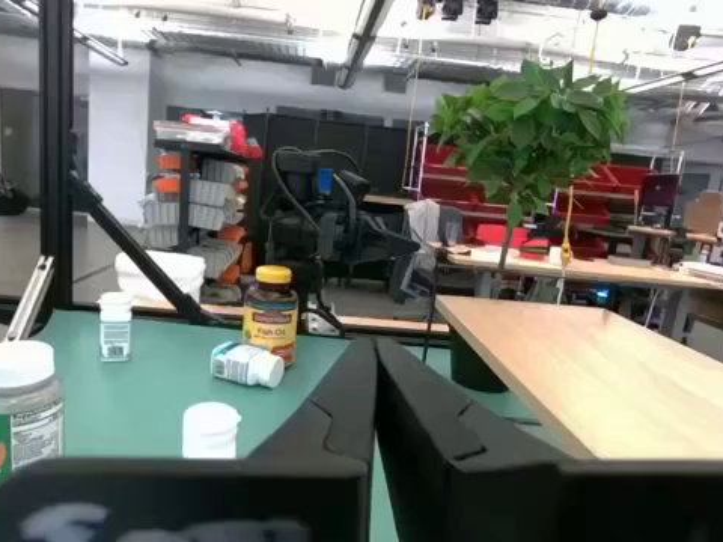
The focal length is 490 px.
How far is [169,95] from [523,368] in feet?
16.105

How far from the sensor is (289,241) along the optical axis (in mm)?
669

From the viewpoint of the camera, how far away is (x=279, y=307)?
2.030ft

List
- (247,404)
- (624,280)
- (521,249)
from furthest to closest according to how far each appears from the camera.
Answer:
(521,249) > (624,280) > (247,404)

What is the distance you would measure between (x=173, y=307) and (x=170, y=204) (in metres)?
2.029

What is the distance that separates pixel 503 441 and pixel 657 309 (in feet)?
11.897

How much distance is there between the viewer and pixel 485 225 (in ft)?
11.103

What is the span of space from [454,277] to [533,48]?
2.450 meters

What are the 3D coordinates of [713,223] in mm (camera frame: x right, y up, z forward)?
(2106, 286, 3085)

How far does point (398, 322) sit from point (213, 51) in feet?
14.424

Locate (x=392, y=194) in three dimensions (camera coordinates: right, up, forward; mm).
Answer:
(248, 637, 4122)

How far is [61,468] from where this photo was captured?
33 millimetres

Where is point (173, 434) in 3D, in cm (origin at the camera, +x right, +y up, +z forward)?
(-18.3, -15.9, 46.0)

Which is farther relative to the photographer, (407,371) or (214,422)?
(214,422)

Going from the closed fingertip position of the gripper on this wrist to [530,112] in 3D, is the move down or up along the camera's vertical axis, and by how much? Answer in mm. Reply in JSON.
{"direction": "up", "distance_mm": 198}

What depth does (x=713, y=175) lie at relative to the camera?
4.590 meters

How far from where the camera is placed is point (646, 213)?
12.499 ft

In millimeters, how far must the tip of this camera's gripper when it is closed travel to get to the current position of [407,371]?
24

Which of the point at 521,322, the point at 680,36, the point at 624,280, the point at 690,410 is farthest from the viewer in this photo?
the point at 680,36

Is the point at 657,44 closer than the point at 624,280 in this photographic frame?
No

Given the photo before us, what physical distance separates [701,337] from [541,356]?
325.6 cm

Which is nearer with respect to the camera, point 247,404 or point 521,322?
point 521,322

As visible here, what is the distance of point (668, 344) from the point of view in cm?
45.3

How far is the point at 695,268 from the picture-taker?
2.848 meters

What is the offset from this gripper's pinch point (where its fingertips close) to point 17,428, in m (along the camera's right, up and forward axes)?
(-0.243, -0.092, 0.210)

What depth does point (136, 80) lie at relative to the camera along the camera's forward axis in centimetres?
446.2

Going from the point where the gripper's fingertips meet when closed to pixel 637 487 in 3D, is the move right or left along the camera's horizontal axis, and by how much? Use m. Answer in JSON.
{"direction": "right", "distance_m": 0.018}
